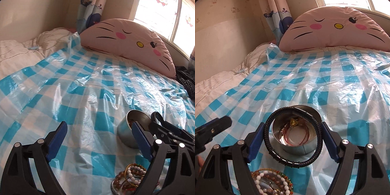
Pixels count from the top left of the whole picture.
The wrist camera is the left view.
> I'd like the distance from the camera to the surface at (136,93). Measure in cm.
Its depth is about 39 centimeters.
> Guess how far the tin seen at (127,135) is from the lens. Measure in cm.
About 19 centimeters.
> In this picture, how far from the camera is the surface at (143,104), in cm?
Around 34 centimeters.
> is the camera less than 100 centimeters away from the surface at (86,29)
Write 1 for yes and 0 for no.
1
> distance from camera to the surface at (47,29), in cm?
Close to 63 centimeters.
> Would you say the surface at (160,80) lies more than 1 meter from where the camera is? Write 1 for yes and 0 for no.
0
